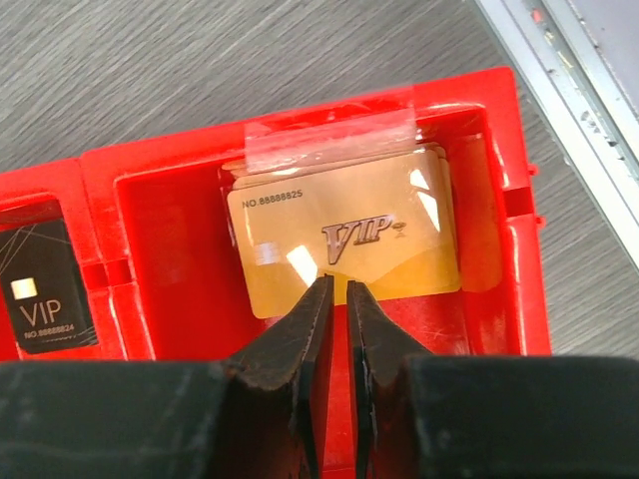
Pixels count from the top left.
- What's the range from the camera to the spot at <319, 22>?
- 0.188 meters
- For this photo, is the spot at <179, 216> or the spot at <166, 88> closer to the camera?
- the spot at <179, 216>
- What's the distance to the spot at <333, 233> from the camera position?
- 0.169 meters
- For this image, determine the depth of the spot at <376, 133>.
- 0.113 meters
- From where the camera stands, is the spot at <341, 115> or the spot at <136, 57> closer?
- the spot at <341, 115>
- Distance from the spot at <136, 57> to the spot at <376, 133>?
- 0.144 meters
